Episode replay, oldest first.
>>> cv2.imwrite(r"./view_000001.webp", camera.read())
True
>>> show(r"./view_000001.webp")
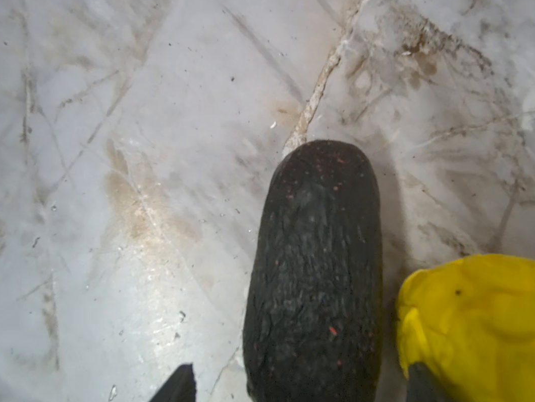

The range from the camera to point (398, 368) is 13.8 cm.
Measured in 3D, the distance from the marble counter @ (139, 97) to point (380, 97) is 11.1 cm.
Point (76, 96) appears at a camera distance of 16.6 cm.
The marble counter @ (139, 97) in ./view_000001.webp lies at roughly 16.2 cm from the camera.
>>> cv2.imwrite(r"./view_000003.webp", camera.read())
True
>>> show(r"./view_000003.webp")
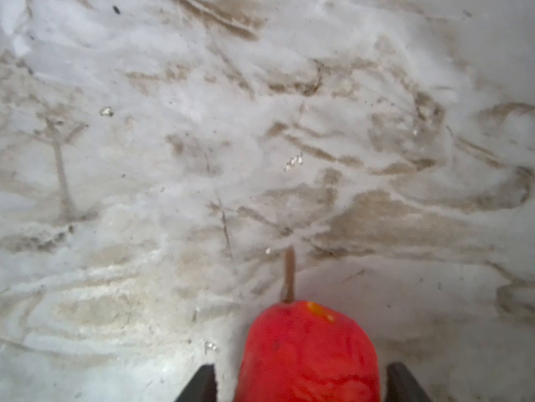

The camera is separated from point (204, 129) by 11.3 cm.
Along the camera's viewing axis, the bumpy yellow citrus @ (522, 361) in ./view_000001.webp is 7.7 cm out.
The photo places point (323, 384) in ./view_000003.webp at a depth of 8.3 cm.
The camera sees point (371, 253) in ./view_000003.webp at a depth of 10.5 cm.
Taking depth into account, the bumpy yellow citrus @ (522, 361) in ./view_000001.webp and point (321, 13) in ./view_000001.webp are 14.8 cm apart.
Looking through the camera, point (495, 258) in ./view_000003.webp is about 10.0 cm away.
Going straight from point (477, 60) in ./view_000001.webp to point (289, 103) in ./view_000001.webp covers 9.0 cm.
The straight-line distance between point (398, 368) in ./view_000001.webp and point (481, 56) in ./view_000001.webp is 13.5 cm.
